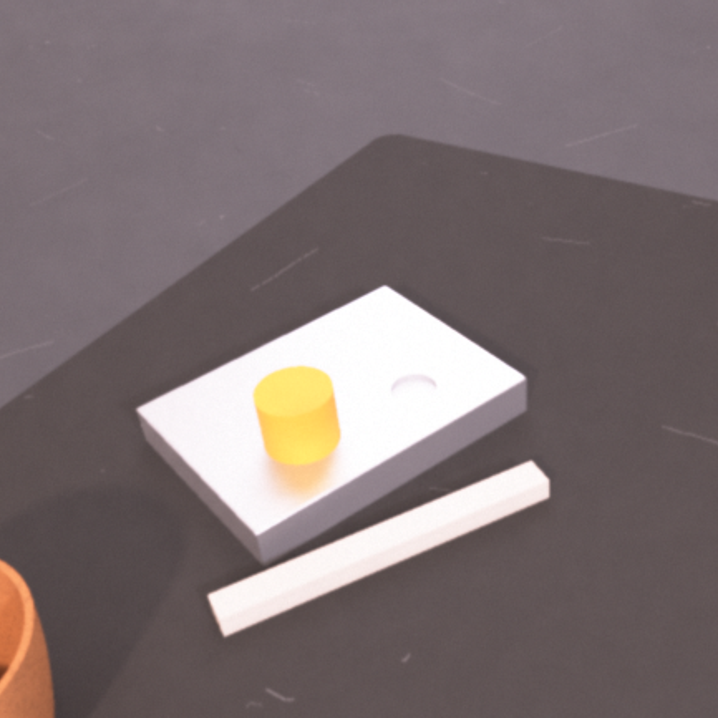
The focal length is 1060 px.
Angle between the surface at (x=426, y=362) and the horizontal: 0°
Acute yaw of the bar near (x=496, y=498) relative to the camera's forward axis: 71°
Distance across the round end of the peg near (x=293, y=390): 2.3 cm
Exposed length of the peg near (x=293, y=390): 1.8 cm
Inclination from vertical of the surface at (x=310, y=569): 89°
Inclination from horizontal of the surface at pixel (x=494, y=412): 90°
